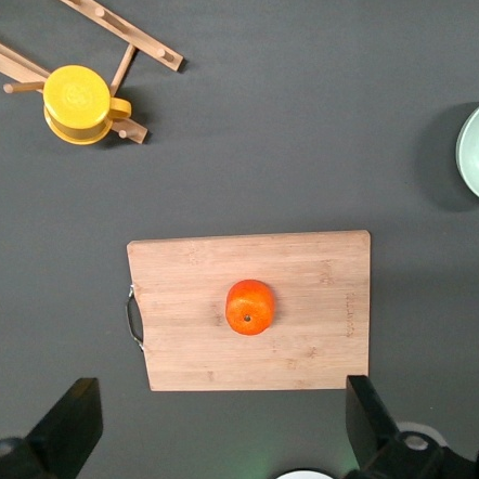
1. Is the orange within a radius of 90cm around the gripper fingertips?
Yes
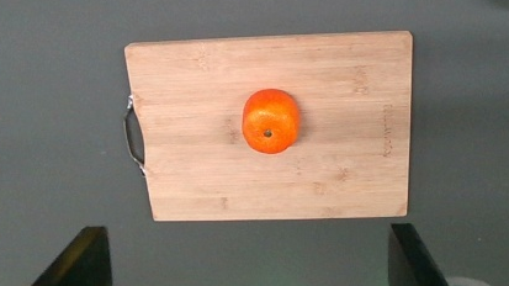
2. Is the orange within a radius of 20cm around the gripper fingertips?
No
